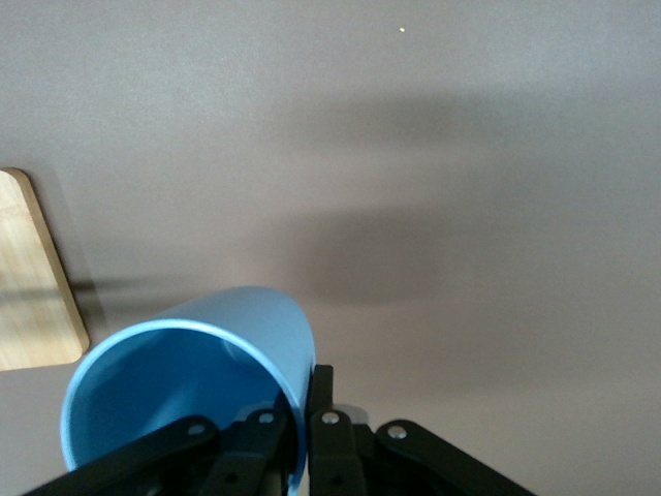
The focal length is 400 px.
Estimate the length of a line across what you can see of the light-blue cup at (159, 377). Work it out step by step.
Physical size ≈ 6.7 cm
Edge pixels: (78, 368), (306, 394)
Apparent size = √((306 - 78)² + (394 - 368)²) = 229 px
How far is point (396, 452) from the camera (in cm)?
10.3
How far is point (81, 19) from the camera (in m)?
0.25
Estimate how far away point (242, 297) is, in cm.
16.3
